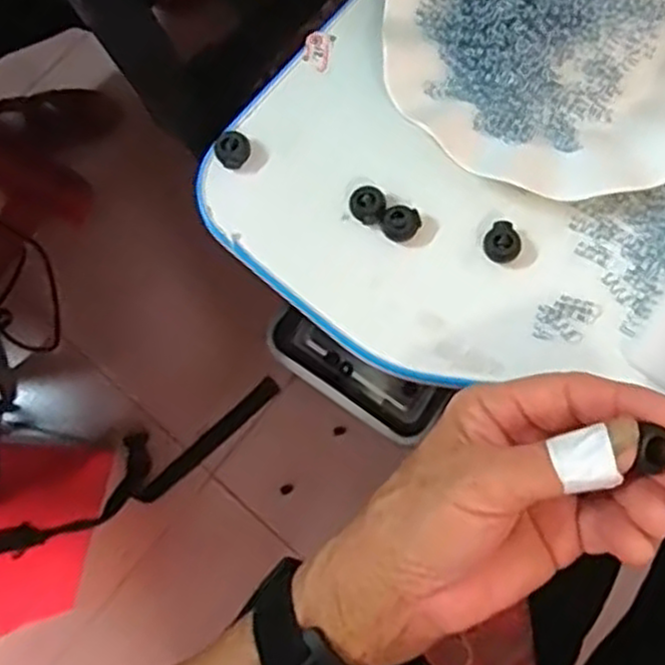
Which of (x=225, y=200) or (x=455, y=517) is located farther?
(x=225, y=200)

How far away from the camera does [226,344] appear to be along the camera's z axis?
1041mm

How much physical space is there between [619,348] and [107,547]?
0.826 m

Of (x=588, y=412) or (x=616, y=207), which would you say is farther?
(x=616, y=207)

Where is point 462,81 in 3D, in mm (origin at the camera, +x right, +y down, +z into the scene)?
(66, -127, 367)

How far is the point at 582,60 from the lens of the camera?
36.8cm

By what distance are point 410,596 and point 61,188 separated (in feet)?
3.115

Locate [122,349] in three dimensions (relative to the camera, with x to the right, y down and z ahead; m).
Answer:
(-0.274, 0.016, 1.051)

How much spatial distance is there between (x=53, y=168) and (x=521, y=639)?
0.925 m

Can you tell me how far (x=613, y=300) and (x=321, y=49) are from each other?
201 mm

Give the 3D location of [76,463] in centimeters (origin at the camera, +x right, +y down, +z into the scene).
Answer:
(-30.5, 15.2, 98.4)

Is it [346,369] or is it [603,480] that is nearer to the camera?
[603,480]

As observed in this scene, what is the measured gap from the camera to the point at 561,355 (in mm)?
350

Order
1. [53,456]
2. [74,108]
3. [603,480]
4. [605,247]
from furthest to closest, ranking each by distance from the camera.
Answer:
[74,108], [53,456], [605,247], [603,480]

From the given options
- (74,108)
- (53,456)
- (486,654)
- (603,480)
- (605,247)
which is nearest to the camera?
(603,480)

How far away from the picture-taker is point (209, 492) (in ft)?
3.378

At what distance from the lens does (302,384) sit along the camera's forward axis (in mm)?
1028

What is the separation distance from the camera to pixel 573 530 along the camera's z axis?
0.313 m

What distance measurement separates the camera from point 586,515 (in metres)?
0.310

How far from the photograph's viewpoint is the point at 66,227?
42.01 inches

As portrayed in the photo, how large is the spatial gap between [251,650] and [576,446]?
0.511 ft

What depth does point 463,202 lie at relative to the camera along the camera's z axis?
367 millimetres
